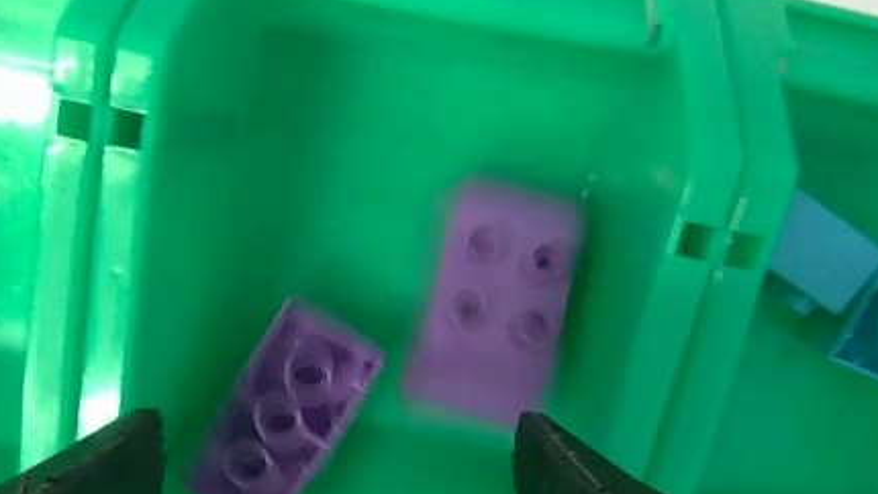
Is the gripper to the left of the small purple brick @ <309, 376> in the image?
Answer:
no
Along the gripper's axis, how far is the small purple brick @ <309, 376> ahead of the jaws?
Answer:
approx. 0.055 m
